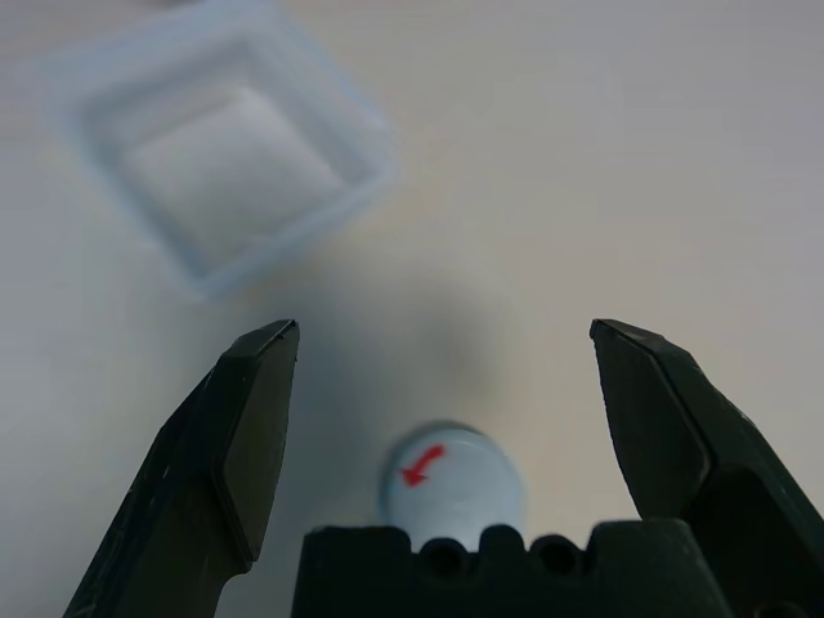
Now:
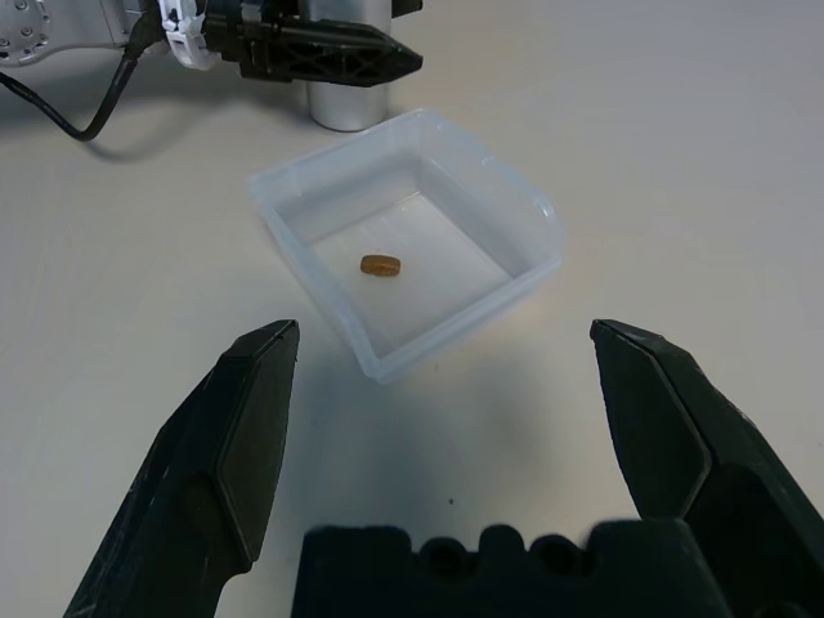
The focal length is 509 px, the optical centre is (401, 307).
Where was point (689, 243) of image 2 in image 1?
[525, 154]
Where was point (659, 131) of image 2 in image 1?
[511, 32]
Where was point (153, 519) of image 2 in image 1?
on the gripper
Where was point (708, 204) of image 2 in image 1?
[548, 113]
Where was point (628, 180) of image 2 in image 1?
[475, 85]
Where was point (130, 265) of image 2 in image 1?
out of view
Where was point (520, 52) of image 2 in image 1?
out of view
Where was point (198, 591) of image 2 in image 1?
on the gripper
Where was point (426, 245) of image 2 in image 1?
[260, 151]
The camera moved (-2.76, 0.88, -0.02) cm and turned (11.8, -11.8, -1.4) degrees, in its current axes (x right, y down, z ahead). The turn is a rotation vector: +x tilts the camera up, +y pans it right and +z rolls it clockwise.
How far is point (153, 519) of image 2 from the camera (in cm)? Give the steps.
Same point in image 1: it moves with the camera, so can't triangulate
Depth ≈ 6.9 cm
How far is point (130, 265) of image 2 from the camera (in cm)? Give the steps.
Same point in image 1: out of view, so can't triangulate
Depth ≈ 26.8 cm
